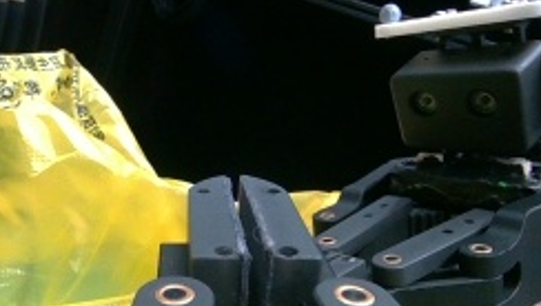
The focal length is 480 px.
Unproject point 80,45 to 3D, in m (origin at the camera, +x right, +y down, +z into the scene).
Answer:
(-0.657, -0.375, 1.609)

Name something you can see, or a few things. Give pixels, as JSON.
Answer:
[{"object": "bag", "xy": [21, 218]}]

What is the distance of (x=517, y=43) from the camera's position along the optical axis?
0.666ft

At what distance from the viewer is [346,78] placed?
4.616 feet

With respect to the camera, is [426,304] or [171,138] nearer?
[426,304]

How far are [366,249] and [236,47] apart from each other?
1.439m

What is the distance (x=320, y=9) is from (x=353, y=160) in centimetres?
43.8

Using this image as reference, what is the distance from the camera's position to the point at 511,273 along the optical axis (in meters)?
0.169

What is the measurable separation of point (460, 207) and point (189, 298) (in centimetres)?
14.8

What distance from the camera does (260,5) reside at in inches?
59.70

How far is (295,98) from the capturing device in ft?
4.837

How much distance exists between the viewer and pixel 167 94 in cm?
168.2

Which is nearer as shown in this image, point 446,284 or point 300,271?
point 300,271

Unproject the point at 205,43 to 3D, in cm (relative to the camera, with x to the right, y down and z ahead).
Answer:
(-22.3, -36.4, 161.1)

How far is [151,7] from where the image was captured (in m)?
1.700

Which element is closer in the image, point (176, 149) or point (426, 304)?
point (426, 304)

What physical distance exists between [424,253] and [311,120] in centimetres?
130.8

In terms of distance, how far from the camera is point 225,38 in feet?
5.171
